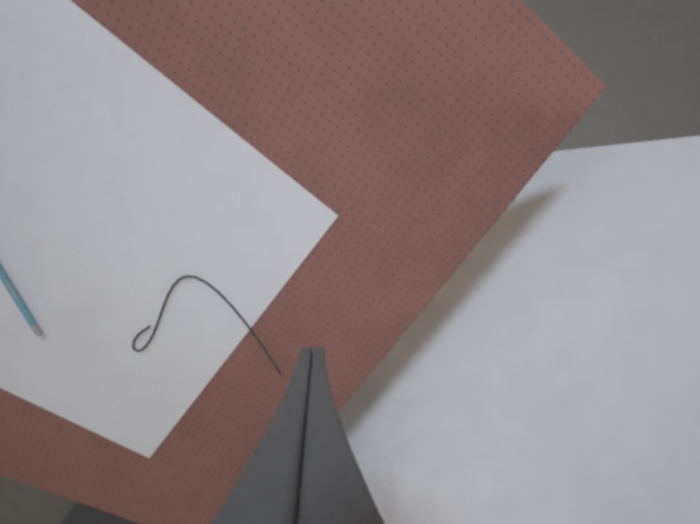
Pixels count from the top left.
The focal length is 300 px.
(1) Which way to the pen from the tool tip, left or right?
Solution: Left.
(2) Give me the side offset to the point at x=296, y=172, measured from the fingertips.
Solution: Left 2.4cm.
(3) What is the remaining forward travel for the fingers to reach the pen?
Solution: Around 18.6cm.
